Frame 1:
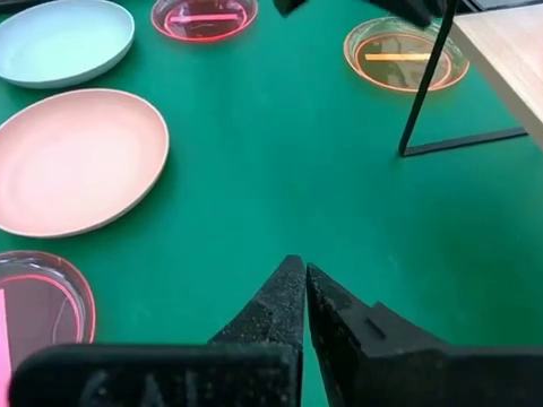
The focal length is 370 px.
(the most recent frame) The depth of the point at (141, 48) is 48.8 centimeters.
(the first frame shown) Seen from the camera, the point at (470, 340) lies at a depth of 28.6 centimeters.
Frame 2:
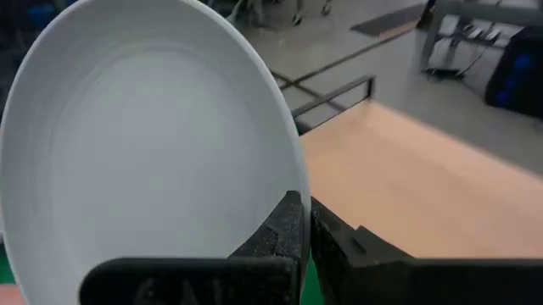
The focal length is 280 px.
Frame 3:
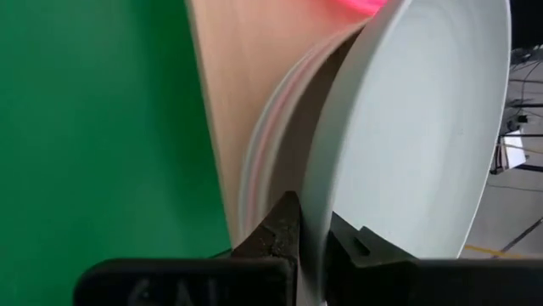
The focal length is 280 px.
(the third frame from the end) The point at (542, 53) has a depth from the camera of 23.8 centimeters.
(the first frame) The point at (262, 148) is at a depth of 39.2 centimeters.
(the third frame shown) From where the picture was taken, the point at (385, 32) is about 8.1 centimeters away.
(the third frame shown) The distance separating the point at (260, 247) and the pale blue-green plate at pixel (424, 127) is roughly 14.0 centimeters.
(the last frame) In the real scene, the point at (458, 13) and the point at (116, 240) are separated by 31.7 centimeters, point to point.
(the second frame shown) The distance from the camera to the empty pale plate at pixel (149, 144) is 14.2 centimeters.
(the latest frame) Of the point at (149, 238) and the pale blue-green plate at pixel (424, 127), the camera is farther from the point at (149, 238).
